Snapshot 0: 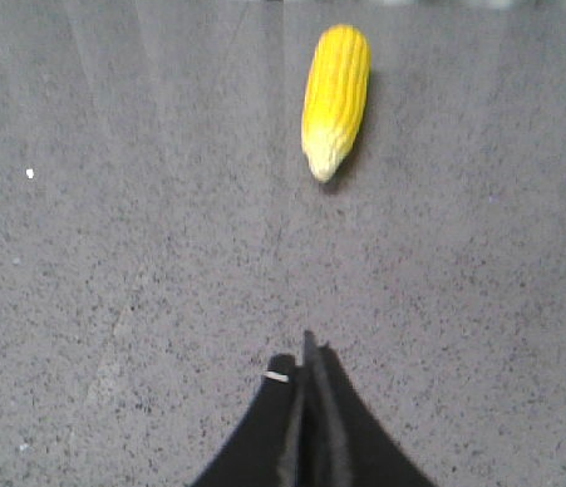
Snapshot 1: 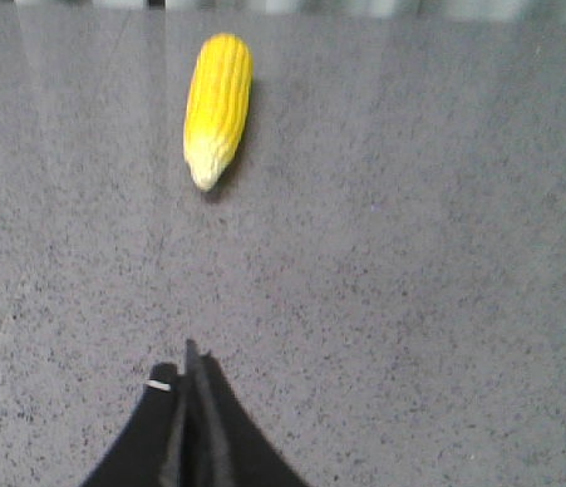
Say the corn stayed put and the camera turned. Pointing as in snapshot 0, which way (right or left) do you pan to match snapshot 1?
right

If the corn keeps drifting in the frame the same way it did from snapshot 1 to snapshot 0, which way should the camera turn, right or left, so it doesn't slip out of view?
right

